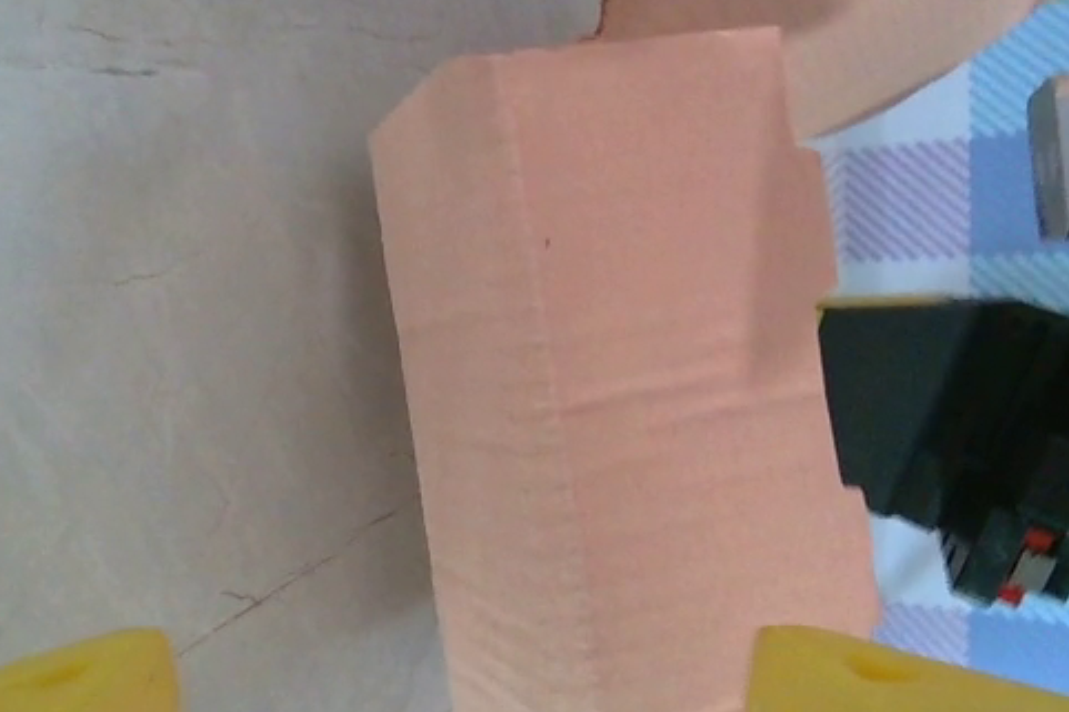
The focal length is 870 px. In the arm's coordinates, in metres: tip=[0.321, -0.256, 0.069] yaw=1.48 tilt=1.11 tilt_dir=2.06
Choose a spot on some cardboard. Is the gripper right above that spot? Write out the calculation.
Cardboard: at (606, 225)
Where the gripper would land: (147, 616)
Error right in the image ≈ 0.032 m
Error up in the image ≈ 0.053 m
Image right, in the arm's axes = (cos(yaw), sin(yaw)) = (cos(1.48), sin(1.48)) = (0.091, 0.996)
Image up, in the arm's axes = (-sin(yaw), cos(yaw)) = (-0.996, 0.091)
Move = error right × image right + error up × image up = 0.032 × (0.091, 0.996) + 0.053 × (-0.996, 0.091) = (-0.050, 0.037) m
Goal = tip + move = (0.321, -0.256) + (-0.050, 0.037) = (0.271, -0.219) m
Length of the move = √((-0.050)² + 0.037²) = 0.062 m
Lined up (within 0.02 m)? 0.062 ≥ 0.02, so no
